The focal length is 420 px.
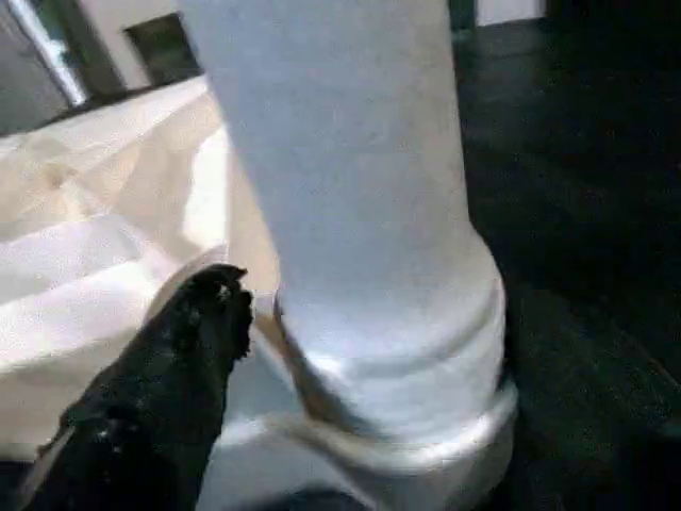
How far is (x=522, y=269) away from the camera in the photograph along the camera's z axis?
19.5 centimetres

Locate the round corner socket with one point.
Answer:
[427,427]
